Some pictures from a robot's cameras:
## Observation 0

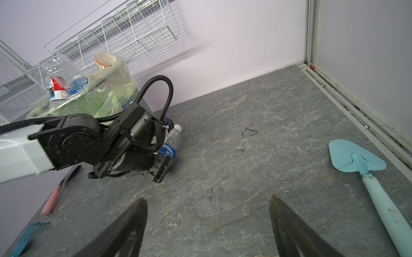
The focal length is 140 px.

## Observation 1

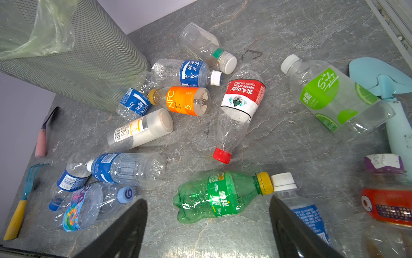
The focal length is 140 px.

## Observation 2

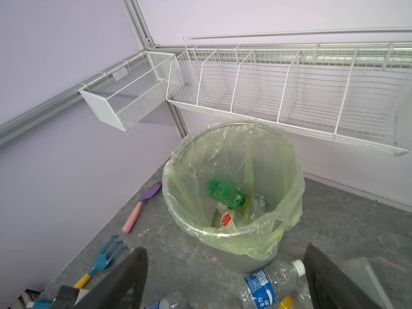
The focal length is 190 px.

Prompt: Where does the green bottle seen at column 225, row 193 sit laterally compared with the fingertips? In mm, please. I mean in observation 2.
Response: Right 6 mm.

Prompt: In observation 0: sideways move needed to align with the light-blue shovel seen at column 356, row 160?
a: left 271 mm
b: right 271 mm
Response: b

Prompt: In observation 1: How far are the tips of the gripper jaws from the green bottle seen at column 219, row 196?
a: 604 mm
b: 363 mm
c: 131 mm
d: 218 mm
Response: c

